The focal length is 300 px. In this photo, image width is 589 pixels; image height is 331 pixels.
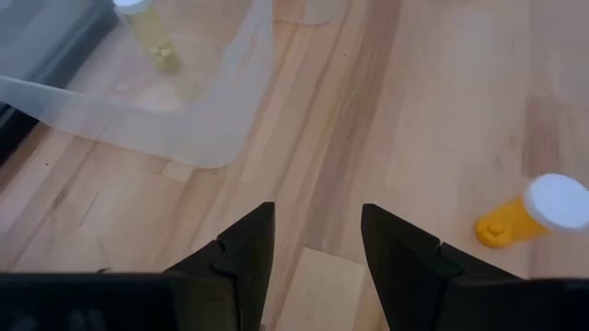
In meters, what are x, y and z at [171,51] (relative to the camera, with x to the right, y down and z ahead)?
(-0.109, -0.103, 0.258)

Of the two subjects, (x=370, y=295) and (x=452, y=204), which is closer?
(x=370, y=295)

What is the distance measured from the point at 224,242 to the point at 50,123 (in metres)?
0.242

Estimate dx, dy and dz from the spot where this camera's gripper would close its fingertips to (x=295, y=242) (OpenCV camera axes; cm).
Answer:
(-1.0, 3.0, 8.8)

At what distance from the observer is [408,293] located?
0.073 m

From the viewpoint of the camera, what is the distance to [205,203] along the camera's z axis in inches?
8.38

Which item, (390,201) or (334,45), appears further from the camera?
(334,45)

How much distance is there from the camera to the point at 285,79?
25.7 centimetres

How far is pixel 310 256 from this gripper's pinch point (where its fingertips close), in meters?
0.091

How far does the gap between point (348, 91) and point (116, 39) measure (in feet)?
0.765

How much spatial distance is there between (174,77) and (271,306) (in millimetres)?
209

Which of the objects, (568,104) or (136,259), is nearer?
(136,259)

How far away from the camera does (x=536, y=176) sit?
0.205 m

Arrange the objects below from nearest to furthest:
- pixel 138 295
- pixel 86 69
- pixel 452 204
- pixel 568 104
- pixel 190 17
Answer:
pixel 138 295 < pixel 452 204 < pixel 568 104 < pixel 86 69 < pixel 190 17

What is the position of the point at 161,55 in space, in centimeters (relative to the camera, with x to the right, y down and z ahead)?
(-11.6, -9.7, 25.5)

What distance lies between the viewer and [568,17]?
267 millimetres

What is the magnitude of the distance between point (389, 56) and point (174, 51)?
0.190m

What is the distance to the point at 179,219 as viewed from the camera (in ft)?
0.686

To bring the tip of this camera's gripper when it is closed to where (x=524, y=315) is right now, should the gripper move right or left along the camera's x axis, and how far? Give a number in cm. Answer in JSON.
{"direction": "right", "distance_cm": 2.2}

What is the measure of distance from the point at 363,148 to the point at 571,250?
14.3 centimetres

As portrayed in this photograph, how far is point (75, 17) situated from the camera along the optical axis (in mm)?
263

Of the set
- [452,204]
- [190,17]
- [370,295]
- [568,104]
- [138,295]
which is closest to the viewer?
[138,295]

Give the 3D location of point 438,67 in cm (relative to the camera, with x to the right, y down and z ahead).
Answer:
(12.1, -8.6, 25.2)

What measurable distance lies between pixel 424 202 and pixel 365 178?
0.140ft

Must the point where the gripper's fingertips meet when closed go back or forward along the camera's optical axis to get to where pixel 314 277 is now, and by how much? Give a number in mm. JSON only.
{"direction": "forward", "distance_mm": 78}

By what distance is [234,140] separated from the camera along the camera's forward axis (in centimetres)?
21.1

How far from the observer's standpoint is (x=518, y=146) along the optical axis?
8.50 inches
